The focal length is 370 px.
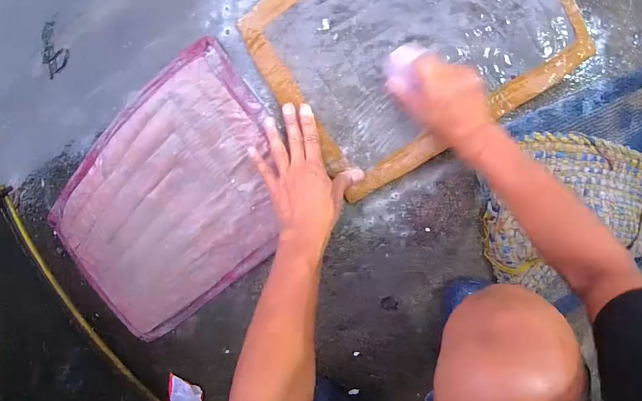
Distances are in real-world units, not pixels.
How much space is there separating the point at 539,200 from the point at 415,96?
0.195 meters

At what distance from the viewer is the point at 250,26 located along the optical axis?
0.466 m

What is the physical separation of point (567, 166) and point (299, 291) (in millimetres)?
446

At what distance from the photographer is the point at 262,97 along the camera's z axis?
19.90 inches

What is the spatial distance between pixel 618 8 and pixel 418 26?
0.365 metres

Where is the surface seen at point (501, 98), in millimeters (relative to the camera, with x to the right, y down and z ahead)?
(255, -146, 466)

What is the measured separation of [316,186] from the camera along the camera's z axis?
459 millimetres

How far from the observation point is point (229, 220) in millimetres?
570

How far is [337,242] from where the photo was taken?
22.56 inches

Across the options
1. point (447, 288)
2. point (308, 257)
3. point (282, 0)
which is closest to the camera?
point (308, 257)

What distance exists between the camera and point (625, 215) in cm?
47.7

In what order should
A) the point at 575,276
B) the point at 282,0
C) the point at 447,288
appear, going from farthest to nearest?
the point at 447,288
the point at 282,0
the point at 575,276

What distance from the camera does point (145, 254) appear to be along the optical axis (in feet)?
1.968

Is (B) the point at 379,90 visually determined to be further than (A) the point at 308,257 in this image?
Yes

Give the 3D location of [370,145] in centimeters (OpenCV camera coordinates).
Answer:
(6.8, -7.6, 50.6)

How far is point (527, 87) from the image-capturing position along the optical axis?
17.90 inches

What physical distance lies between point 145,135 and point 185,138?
0.073 metres

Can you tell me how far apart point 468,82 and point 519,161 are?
0.377 ft

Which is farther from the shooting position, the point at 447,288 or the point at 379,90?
the point at 447,288

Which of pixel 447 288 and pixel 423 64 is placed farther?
pixel 447 288

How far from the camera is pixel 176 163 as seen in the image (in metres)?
0.544

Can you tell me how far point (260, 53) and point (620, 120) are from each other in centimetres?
58.9

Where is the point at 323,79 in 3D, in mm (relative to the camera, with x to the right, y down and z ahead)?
(1, -162, 479)
